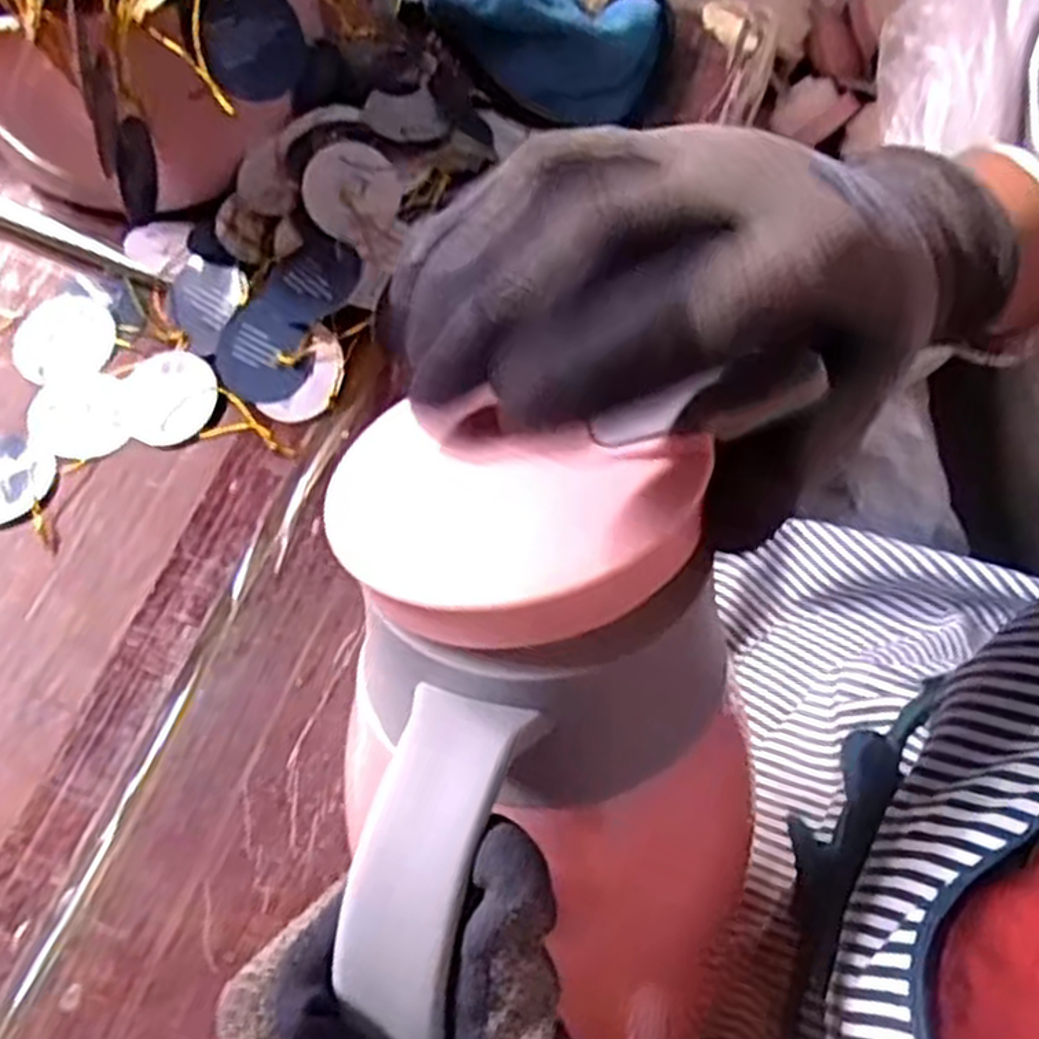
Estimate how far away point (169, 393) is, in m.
0.51
